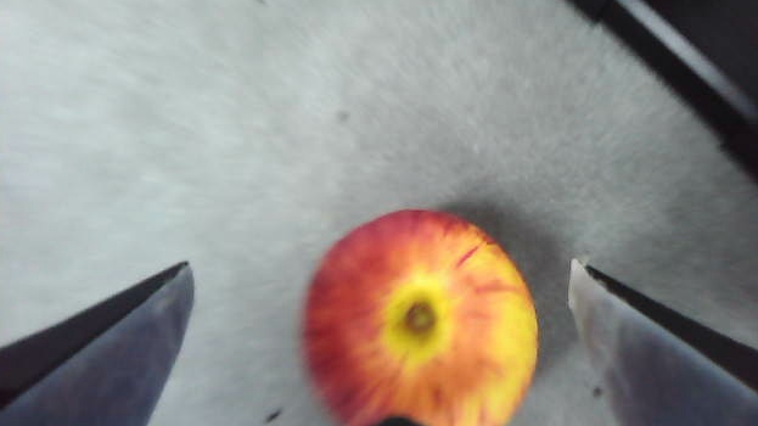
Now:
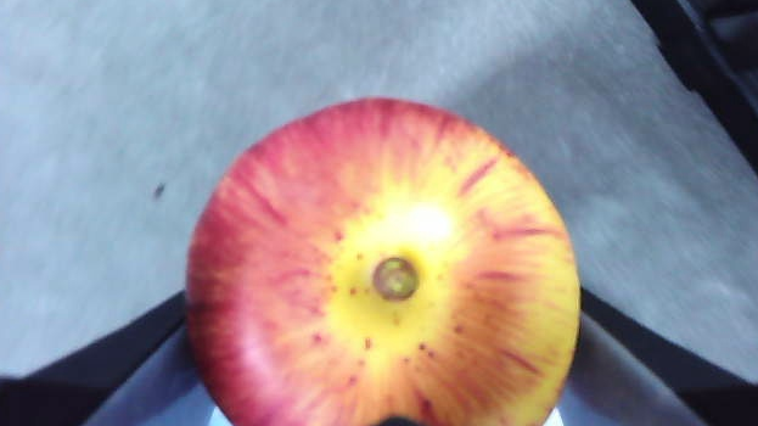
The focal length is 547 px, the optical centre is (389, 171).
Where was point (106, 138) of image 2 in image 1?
[223, 354]
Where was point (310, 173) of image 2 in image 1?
moved
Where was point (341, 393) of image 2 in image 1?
moved
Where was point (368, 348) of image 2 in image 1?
moved
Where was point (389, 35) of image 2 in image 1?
hidden
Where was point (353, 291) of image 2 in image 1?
moved
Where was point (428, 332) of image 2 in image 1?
moved
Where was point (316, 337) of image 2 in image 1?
moved
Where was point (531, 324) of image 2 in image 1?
moved
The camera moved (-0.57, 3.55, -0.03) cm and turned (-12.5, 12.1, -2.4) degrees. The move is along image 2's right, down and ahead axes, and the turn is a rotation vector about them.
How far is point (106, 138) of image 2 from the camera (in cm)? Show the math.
Same point in image 1: (223, 354)
Lens distortion: small
With the camera's turn undone = (223, 354) rotated by (12.5, -12.1, 2.4) degrees = (92, 229)
Parallax in y = 229 − 138 = 91 px
Pixels from centre = 229 − 171 = 58 px
Depth = (focal length × move down − pixels from centre × move ahead) / parallax = (547 × 3.55 − 58 × (-0.03)) / 91 = (1941.85 − (-1.74)) / 91 = 1943.59 / 91 = 21.4 cm
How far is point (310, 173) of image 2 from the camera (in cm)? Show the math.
Same point in image 1: it moved, so can't triangulate
Estimated depth ≈ 9.6 cm
